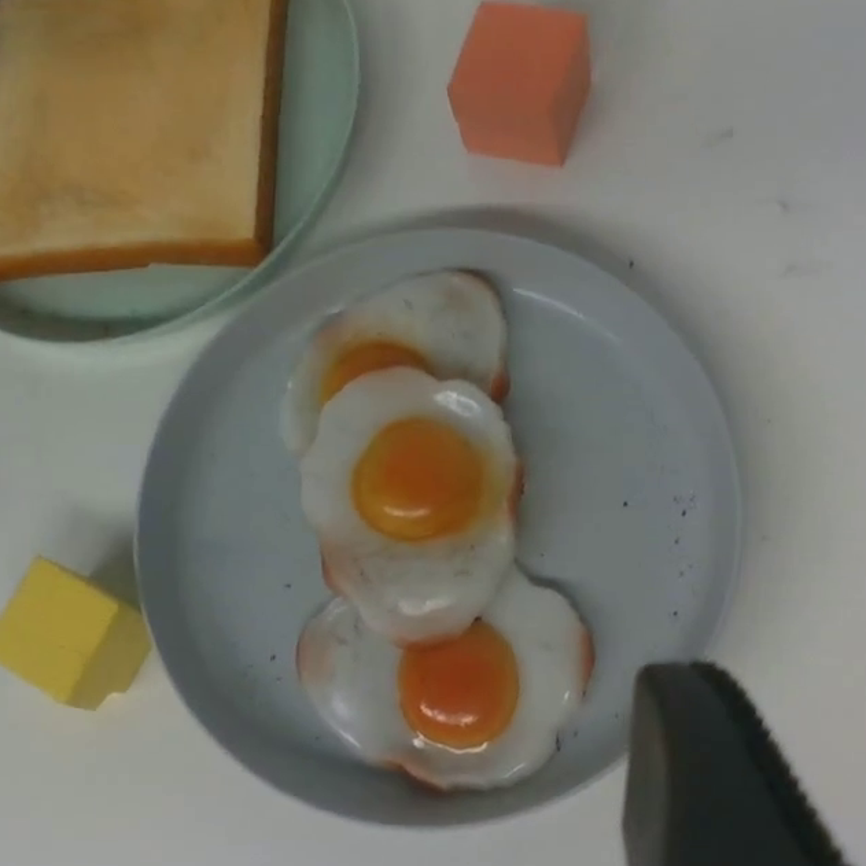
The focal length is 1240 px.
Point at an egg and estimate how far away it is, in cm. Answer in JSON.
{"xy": [449, 710], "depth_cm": 36.2}
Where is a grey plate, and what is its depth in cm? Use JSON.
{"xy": [614, 408], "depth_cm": 38.7}
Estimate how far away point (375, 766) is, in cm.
37.6
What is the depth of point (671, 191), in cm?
40.6
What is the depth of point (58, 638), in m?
0.387
